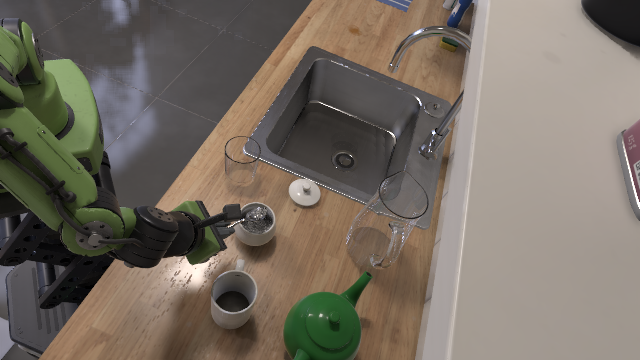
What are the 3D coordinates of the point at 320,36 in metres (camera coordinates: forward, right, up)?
(1.381, 0.002, 0.495)

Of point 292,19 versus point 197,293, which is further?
point 292,19

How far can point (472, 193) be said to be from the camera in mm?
175

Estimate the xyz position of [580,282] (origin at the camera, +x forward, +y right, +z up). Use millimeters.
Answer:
(159, 104, -41)

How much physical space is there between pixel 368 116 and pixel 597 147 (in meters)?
1.22

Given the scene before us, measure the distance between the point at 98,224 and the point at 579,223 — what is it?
46.9 centimetres

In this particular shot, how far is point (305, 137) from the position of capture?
1318 mm

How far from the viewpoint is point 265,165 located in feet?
3.27

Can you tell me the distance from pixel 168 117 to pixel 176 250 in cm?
178.2

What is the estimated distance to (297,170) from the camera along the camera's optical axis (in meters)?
1.01

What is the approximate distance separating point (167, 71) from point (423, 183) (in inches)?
74.65

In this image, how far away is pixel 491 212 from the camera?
17.0 centimetres

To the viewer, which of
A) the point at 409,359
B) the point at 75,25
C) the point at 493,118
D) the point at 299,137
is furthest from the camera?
the point at 75,25

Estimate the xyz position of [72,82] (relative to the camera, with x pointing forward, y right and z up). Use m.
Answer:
(0.868, -0.536, 0.211)

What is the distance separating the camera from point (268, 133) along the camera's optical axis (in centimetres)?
105.8

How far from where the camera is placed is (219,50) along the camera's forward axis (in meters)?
2.62

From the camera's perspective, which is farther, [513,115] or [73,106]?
[73,106]

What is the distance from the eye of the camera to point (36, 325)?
1.26 metres

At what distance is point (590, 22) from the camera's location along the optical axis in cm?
31.6

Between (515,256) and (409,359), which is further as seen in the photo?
(409,359)

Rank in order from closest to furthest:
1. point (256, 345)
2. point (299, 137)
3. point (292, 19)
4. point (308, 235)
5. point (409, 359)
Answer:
1. point (256, 345)
2. point (409, 359)
3. point (308, 235)
4. point (299, 137)
5. point (292, 19)

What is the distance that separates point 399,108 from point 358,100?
14.3 cm

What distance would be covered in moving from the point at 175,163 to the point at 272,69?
3.379ft
